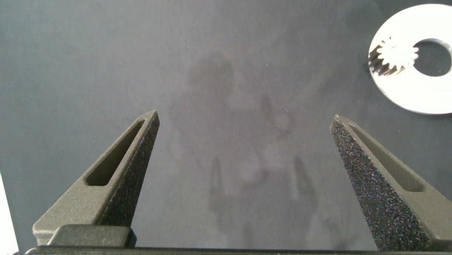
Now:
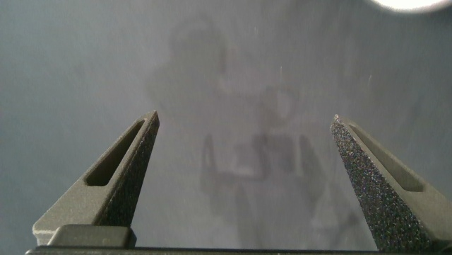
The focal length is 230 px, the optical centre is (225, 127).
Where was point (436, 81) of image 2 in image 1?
[441, 173]
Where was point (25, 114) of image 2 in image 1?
[79, 152]
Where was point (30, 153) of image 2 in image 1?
hidden
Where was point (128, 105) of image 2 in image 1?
[169, 157]
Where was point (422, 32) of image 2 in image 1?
[429, 129]
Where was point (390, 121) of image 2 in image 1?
hidden
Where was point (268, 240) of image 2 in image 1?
out of view
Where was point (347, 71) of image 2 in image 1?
hidden
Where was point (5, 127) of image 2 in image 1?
[60, 161]
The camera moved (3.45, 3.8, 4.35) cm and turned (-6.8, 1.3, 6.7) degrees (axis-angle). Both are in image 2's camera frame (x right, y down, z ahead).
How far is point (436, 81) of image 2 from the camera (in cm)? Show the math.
Same point in image 1: (441, 173)
Lens distortion: small
With the camera's turn undone = (441, 173) rotated by (6.8, -1.3, -6.7) degrees = (432, 120)
Parallax in y = 120 − 81 = 39 px
Pixels from centre = 120 − 127 = -7 px
Depth = (focal length × move down − pixels from centre × move ahead) ÷ parallax = (230 × 3.8 − (-7) × 4.35) ÷ 39 = (874 − (-30.45)) ÷ 39 = 904.45 ÷ 39 = 23.2 cm
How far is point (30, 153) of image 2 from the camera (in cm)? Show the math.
Same point in image 1: hidden, so can't triangulate
Depth by eye ≈ 27.8 cm
